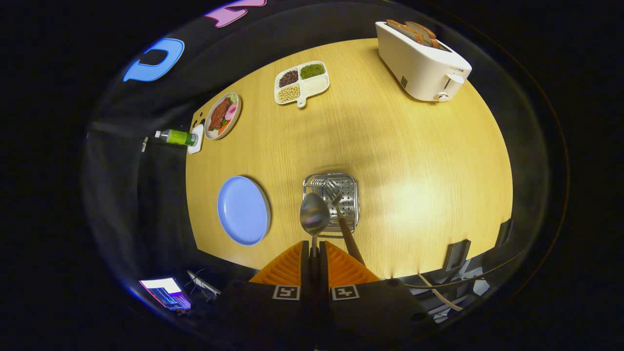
what depth is the surface at (263,73) at
17.2 inches, roughly.
Tell me how far it is between the surface at (269,74) and the surface at (396,245).
Looks like 26.3 inches.
Identify whichever of the surface at (293,131) and the surface at (269,74) lies farther from the camera.
The farther one is the surface at (269,74).
Which one is closer up, the surface at (396,245) or the surface at (279,248)?
The surface at (396,245), it seems.
What's the depth to the surface at (389,150)?
10.6 inches or so.
How far is it from the surface at (293,131) over to the surface at (334,146)?
roughly 4.4 inches
